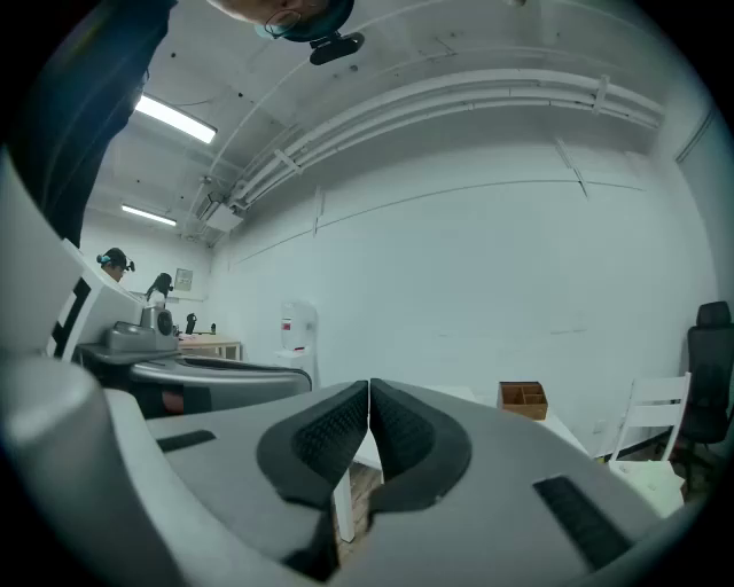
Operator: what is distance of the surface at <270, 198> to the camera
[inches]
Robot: 98.9 in
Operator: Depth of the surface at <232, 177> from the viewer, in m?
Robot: 2.079 m
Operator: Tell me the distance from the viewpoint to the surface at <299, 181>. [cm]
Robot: 213.9 cm
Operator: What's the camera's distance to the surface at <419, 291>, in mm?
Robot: 1182 mm
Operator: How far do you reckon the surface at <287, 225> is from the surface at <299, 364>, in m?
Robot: 1.737 m
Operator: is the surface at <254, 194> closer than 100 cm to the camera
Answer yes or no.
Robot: no
